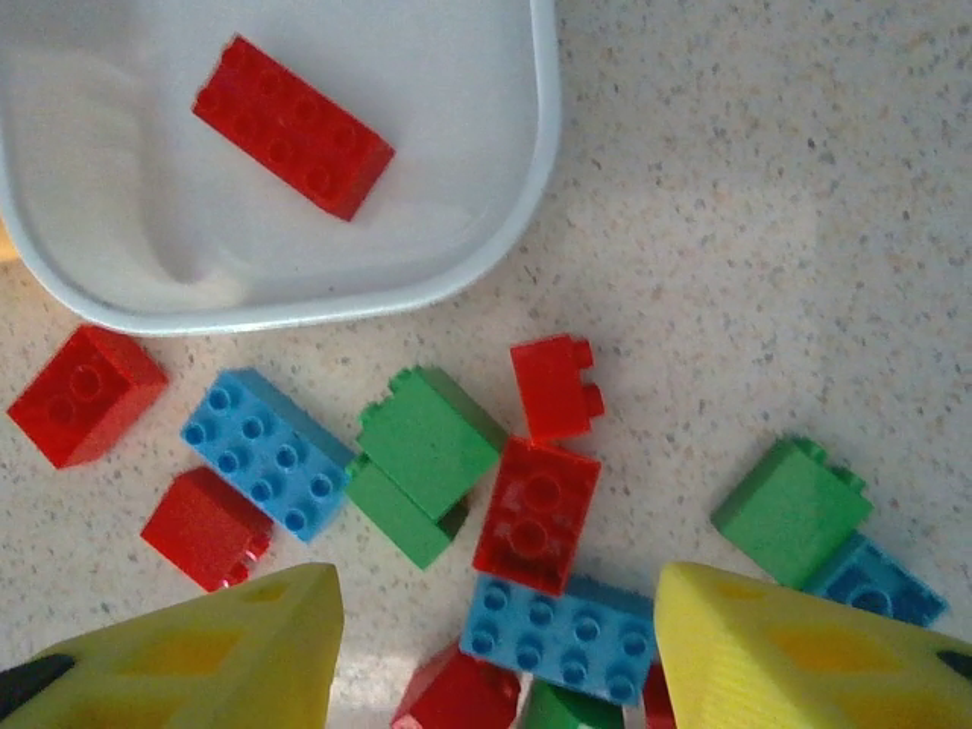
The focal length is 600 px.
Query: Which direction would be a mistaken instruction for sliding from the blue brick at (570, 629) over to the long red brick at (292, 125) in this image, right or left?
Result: right
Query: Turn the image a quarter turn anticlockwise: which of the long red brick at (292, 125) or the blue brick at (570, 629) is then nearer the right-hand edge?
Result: the blue brick
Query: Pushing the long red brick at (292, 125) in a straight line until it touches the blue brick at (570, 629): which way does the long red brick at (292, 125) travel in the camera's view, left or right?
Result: right
